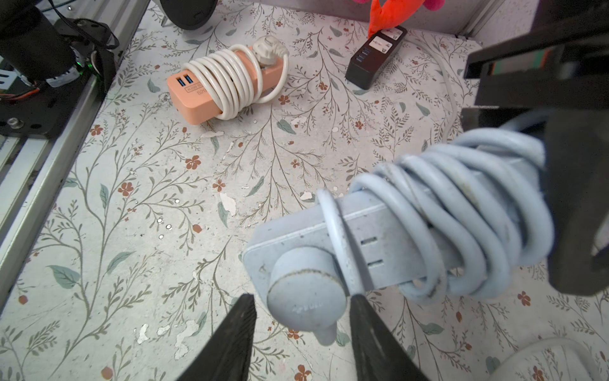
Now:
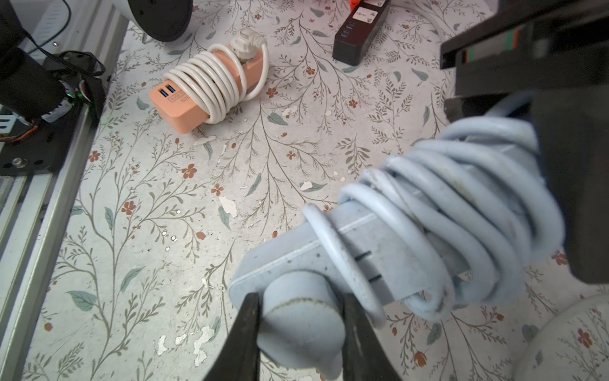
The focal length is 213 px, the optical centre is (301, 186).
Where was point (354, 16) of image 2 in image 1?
[370, 44]
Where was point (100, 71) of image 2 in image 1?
[114, 45]
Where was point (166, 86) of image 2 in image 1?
[185, 75]
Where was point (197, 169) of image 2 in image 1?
[201, 161]
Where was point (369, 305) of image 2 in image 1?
moved
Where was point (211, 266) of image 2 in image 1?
[204, 260]
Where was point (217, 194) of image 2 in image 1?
[218, 190]
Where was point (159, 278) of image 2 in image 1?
[148, 265]
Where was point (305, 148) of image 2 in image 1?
[309, 159]
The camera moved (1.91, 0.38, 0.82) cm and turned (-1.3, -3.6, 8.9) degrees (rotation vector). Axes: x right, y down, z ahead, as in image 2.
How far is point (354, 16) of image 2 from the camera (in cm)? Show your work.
In image 1: (370, 44)
Lens distortion: small, but non-square pixels can throw off triangulation
Depth ≈ 36.2 cm
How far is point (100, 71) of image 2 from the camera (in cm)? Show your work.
In image 1: (114, 45)
Lens distortion: small, but non-square pixels can throw off triangulation
Depth ≈ 33.1 cm
